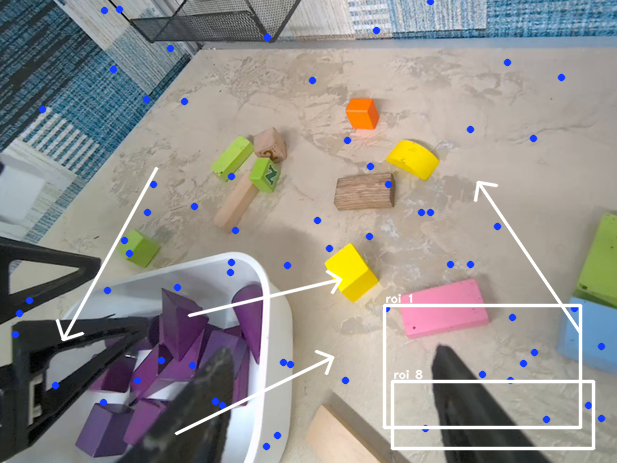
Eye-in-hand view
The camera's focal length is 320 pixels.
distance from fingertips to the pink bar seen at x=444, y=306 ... 172 mm
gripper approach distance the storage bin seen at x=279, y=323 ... 121 mm
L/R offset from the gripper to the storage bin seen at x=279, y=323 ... 45 mm to the left
